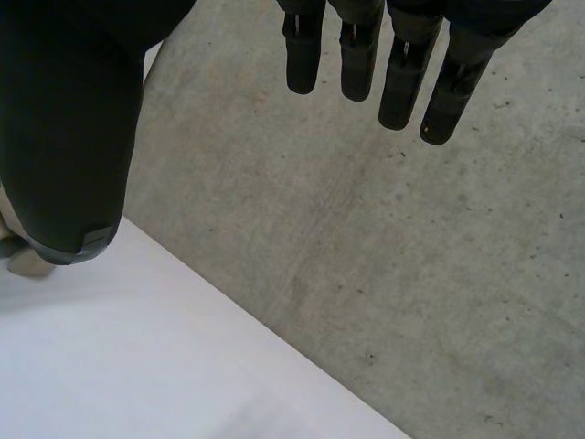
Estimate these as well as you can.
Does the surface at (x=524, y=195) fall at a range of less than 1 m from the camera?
yes
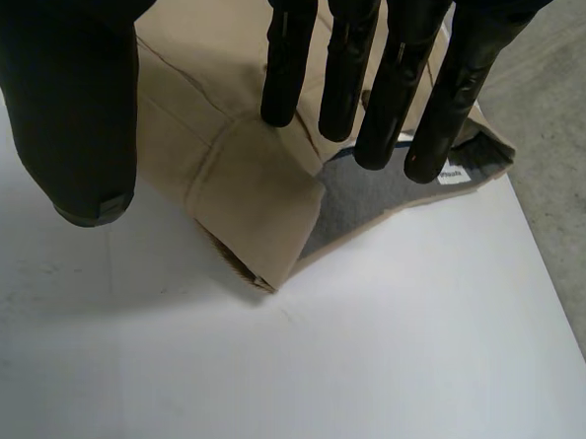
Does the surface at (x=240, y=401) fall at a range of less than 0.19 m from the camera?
yes
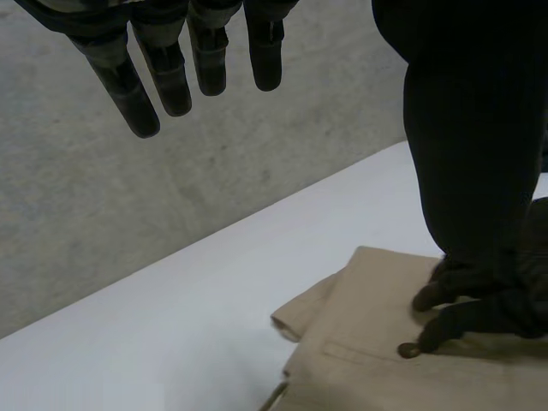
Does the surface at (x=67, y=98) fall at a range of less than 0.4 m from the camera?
no
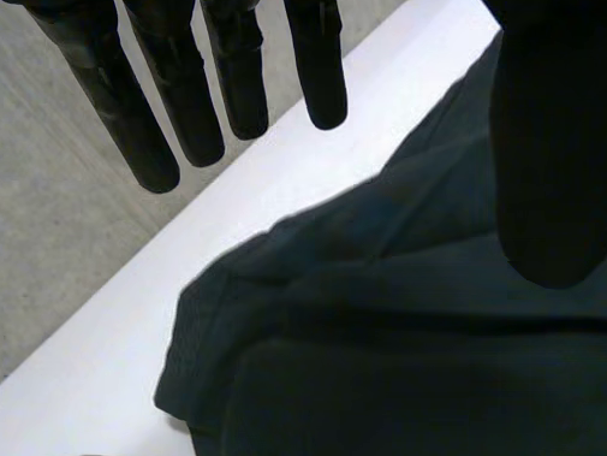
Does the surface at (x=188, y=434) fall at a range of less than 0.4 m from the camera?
yes
